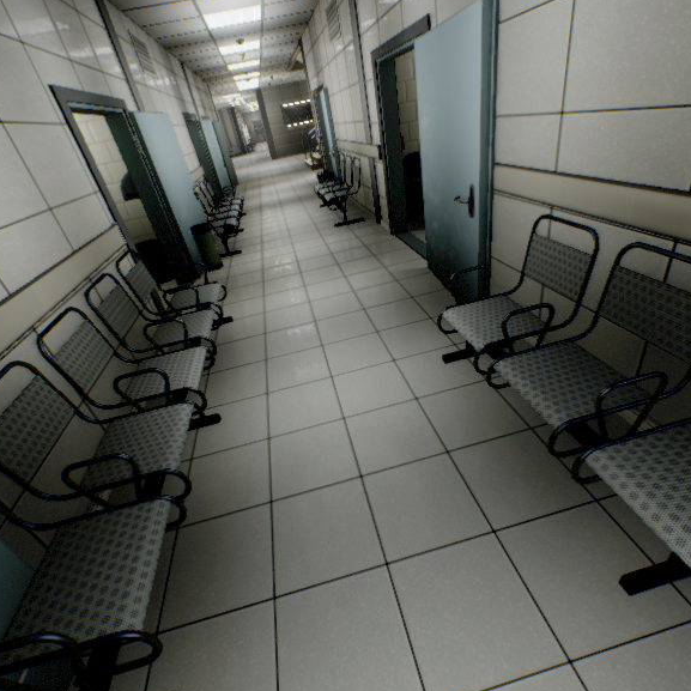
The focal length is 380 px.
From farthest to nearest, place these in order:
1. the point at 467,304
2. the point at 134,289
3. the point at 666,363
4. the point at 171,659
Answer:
the point at 134,289 → the point at 467,304 → the point at 666,363 → the point at 171,659

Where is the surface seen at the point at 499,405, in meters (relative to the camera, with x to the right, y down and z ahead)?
(0.96, 0.37, 2.35)

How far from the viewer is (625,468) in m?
1.32

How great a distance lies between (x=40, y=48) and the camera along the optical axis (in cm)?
297

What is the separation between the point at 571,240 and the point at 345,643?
90.8 inches

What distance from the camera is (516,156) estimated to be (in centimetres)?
253

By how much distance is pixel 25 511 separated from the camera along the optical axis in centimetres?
170

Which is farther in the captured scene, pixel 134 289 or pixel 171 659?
pixel 134 289

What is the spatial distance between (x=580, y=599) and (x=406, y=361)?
1.79 m

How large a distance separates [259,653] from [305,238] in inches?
230

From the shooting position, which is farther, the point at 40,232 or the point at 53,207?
the point at 53,207

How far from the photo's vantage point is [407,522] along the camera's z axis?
5.87 ft

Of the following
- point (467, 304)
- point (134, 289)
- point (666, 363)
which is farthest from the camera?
point (134, 289)

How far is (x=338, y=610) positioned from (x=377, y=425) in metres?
1.06

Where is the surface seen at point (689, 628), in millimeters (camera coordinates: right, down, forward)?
(1184, 974, 1274)

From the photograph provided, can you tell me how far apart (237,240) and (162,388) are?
547 cm

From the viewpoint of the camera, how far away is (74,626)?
118 centimetres

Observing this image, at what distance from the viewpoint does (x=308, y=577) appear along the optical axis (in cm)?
165

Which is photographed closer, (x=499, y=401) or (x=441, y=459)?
(x=441, y=459)

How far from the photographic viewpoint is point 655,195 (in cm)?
160

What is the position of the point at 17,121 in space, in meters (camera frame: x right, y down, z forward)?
(-2.03, -1.38, 2.44)

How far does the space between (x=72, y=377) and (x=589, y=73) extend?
10.0 ft

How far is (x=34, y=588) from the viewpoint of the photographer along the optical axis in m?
1.32
